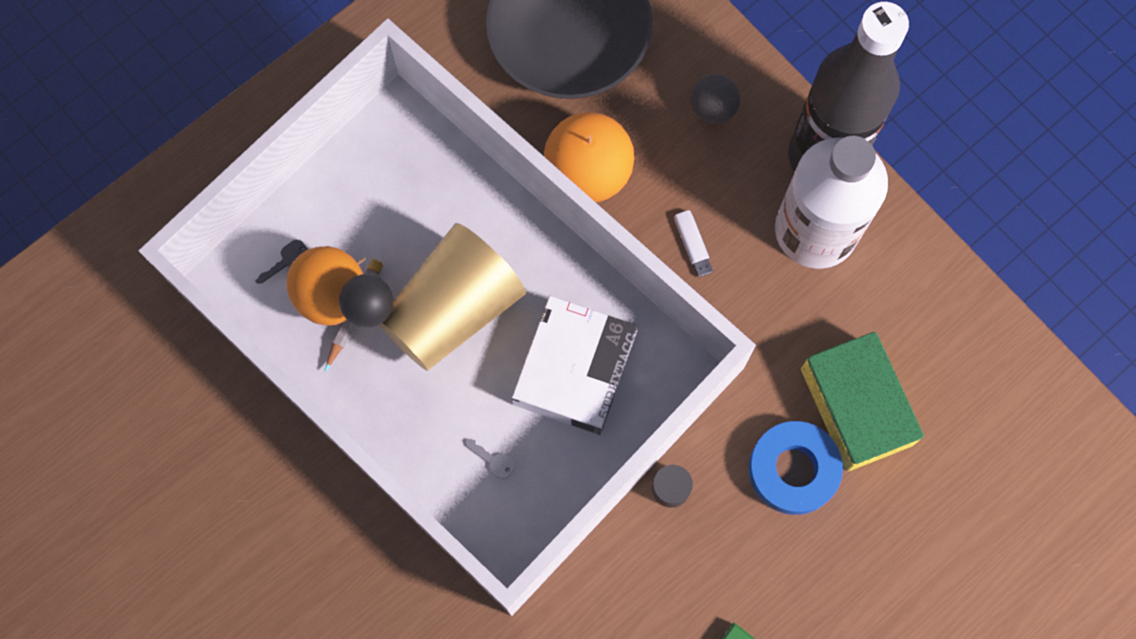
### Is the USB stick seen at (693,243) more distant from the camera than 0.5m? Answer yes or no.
yes

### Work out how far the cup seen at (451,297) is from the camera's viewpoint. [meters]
around 1.059m

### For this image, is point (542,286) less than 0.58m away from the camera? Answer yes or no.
no

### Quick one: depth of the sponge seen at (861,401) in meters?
around 1.075m

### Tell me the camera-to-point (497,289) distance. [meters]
around 1.069m

